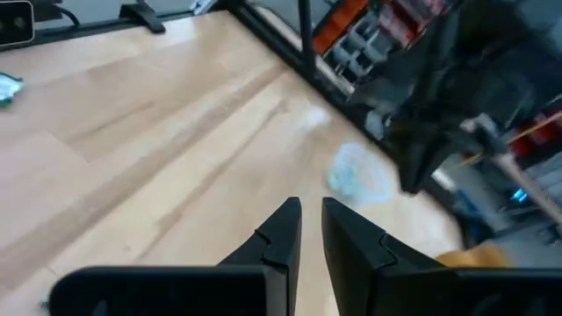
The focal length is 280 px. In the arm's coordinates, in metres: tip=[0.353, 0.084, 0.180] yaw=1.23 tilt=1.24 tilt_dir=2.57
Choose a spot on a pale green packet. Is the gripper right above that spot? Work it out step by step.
Pale green packet: at (12, 84)
Spot straight below the gripper: below the image
Offset right in the image ≈ -0.187 m
Offset up in the image ≈ 0.157 m
Image right, in the arm's axes = (cos(yaw), sin(yaw)) = (cos(1.23), sin(1.23)) = (0.334, 0.942)
Image up, in the arm's axes = (-sin(yaw), cos(yaw)) = (-0.942, 0.334)
Move = offset right × image right + offset up × image up = -0.187 × (0.334, 0.942) + 0.157 × (-0.942, 0.334) = (-0.210, -0.124) m
Goal = tip + move = (0.353, 0.084) + (-0.210, -0.124) = (0.143, -0.040) m
Distance to move = √((-0.210)² + (-0.124)²) = 0.244 m
Lined up (within 0.02 m)? 0.244 ≥ 0.02, so no
